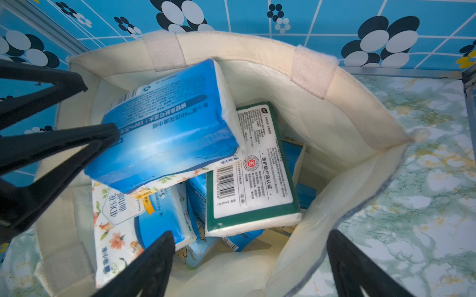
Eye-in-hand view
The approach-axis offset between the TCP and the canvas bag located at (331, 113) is 8.4cm.
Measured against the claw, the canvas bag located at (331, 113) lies right.
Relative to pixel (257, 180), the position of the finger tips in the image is lower.
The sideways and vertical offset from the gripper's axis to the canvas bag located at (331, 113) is 7.4cm to the right and 4.4cm up.
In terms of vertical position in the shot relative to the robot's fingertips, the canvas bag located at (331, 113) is further up.
